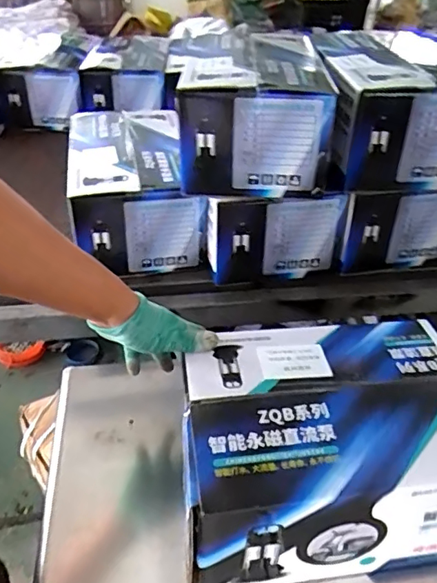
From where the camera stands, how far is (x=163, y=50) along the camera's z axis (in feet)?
4.788

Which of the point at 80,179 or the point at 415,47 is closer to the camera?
the point at 80,179

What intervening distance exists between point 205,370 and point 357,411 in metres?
0.174

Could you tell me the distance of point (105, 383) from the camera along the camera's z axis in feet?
4.892

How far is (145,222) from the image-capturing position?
88.5 cm

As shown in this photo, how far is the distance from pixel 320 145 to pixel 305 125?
4.4 cm

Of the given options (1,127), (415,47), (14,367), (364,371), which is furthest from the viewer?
(14,367)

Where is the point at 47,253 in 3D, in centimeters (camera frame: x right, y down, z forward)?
(-16.6, -3.7, 50.7)

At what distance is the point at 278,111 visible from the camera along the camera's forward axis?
73.6 cm

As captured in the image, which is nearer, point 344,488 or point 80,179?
point 344,488

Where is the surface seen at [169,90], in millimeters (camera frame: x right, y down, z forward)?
(-133, -543, 1387)

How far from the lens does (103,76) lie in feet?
4.522

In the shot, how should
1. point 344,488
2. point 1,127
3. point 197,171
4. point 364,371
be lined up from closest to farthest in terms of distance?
point 344,488, point 364,371, point 197,171, point 1,127

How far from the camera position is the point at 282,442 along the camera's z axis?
52.6cm

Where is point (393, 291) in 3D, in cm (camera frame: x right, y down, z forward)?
(32.2, 0.1, 94.8)

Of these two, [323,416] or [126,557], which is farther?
[126,557]

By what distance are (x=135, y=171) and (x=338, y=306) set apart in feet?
1.425

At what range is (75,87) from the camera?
1.385 meters

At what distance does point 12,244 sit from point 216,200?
416 millimetres

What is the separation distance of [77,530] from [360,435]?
353 mm

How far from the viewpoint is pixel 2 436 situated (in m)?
1.594

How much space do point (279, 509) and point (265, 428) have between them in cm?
8.0

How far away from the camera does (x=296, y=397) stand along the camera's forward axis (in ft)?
1.840
